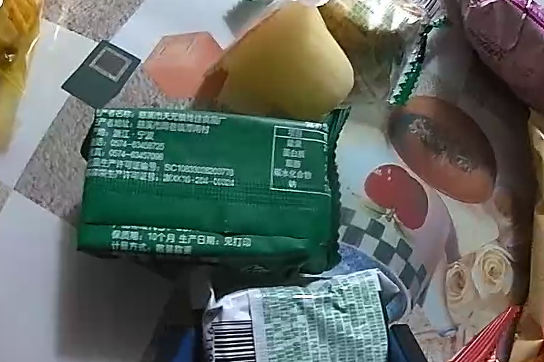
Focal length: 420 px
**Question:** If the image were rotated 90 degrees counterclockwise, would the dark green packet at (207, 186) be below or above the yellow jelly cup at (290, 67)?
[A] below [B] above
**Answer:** A

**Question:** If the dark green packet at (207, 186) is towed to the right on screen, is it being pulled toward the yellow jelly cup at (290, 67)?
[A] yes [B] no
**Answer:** A

